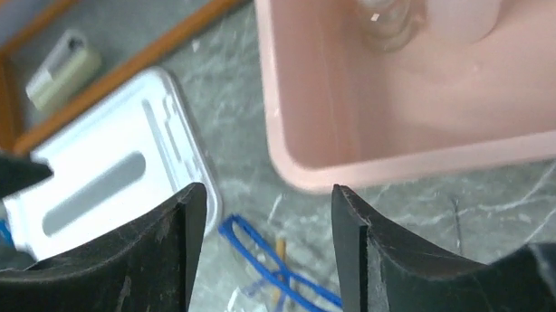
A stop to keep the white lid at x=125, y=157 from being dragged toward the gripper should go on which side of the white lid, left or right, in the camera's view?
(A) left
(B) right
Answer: (B) right
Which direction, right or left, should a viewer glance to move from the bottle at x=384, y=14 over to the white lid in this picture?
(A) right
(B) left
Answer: (B) left
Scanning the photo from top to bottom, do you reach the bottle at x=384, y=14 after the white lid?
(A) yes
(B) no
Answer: (B) no
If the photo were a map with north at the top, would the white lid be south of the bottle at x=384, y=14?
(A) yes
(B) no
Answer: (A) yes
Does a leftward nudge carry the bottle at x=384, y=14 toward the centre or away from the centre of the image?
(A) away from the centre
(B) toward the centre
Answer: (B) toward the centre
